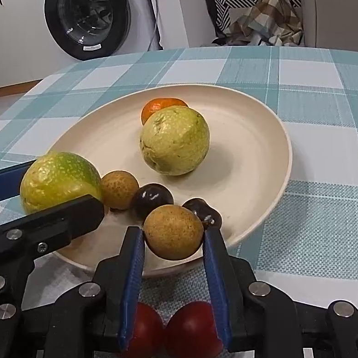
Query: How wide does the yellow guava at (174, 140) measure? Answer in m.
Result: Around 0.046 m
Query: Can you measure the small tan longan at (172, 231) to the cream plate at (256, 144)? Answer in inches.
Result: Around 4.9 in
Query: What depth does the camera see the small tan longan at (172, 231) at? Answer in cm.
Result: Around 11.4 cm
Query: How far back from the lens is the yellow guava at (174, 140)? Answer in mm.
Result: Around 176 mm
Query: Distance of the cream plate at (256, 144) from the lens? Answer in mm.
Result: Around 210 mm
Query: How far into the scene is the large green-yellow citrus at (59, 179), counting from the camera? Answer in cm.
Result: Around 13.9 cm
